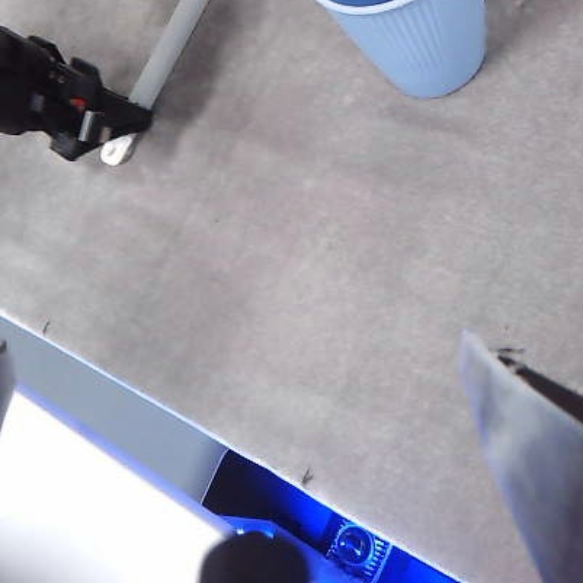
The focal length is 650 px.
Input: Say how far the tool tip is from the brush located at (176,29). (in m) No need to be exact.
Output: 0.39
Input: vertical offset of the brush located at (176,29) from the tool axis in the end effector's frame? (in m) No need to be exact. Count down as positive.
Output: -0.04
